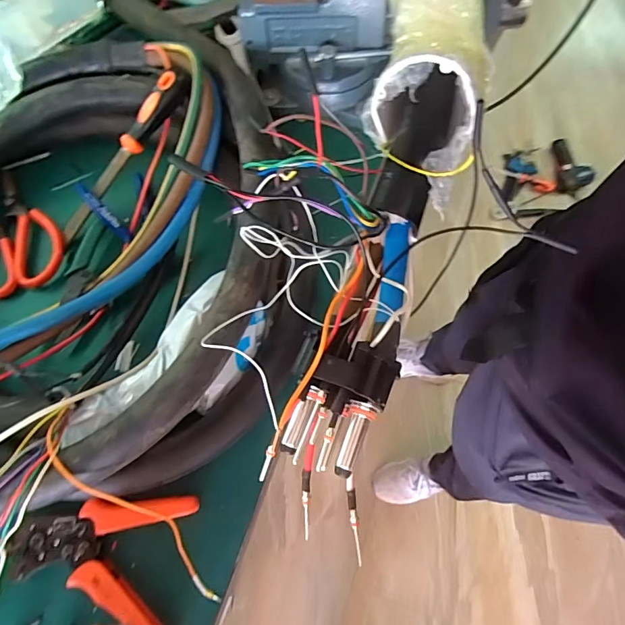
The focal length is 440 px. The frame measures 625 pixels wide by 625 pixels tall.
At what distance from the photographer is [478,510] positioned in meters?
1.243

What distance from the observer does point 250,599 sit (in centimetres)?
113.9

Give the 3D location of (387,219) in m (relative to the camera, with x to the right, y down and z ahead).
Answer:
(0.051, -0.064, 0.299)

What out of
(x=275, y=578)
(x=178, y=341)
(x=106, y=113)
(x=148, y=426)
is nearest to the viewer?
(x=148, y=426)

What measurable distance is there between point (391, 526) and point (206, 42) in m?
1.246

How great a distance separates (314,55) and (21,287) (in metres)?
0.456

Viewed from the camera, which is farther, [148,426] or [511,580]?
[511,580]

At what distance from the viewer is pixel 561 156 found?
5.330 ft

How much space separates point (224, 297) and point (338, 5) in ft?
1.197

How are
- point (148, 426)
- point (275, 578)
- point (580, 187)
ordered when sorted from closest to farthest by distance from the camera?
point (148, 426), point (275, 578), point (580, 187)

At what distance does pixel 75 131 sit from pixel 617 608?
1621mm

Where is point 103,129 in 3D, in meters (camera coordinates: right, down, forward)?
(-0.269, -0.235, 0.566)

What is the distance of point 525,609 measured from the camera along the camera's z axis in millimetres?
1160

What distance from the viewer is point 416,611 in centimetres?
118.0

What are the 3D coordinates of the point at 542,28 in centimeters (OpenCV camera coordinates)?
(61.6, -76.1, 117.4)

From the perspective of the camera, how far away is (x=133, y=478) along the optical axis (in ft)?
1.319

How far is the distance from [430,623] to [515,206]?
4.356 feet

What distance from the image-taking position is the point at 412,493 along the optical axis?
117.5 cm

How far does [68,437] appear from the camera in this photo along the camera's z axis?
39.8cm

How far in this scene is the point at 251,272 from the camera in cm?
40.9

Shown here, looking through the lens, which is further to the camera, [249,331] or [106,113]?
[106,113]

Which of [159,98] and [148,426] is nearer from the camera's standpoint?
[148,426]

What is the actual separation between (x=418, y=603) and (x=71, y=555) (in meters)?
1.087
